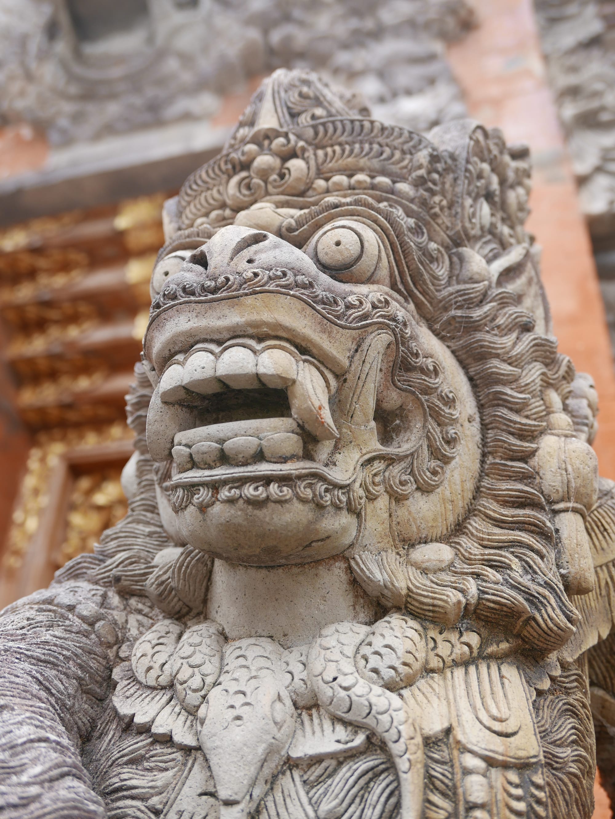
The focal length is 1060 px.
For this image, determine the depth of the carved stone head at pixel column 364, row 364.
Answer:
Estimated at 103.7 centimeters.
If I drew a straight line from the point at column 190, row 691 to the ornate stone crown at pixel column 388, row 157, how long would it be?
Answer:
62.7 centimeters
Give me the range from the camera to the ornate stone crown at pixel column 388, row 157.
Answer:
That's 121.4 centimeters.
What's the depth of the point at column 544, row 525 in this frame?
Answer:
Approximately 106.7 centimeters.
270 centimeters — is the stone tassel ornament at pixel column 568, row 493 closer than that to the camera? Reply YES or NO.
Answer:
YES
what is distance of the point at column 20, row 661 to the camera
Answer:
Looks like 101.0 centimeters.
